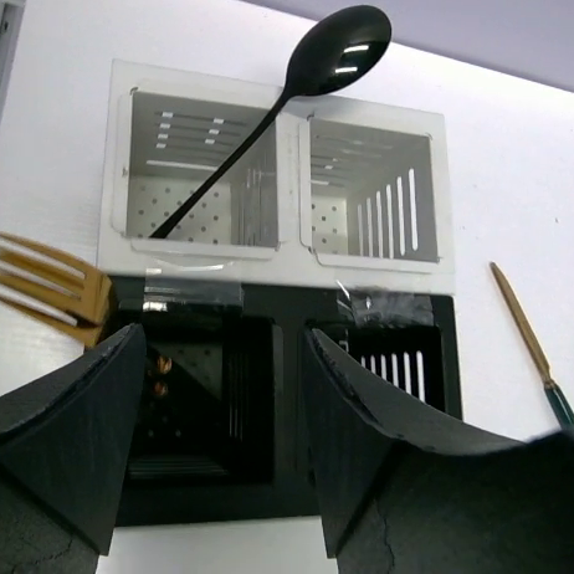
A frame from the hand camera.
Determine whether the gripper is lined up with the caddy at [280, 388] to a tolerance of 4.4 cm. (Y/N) N.
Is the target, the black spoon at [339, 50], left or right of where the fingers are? right
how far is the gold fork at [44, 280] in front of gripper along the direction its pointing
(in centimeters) 3.8
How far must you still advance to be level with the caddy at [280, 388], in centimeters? 2.3
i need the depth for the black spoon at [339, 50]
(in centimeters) 23.2
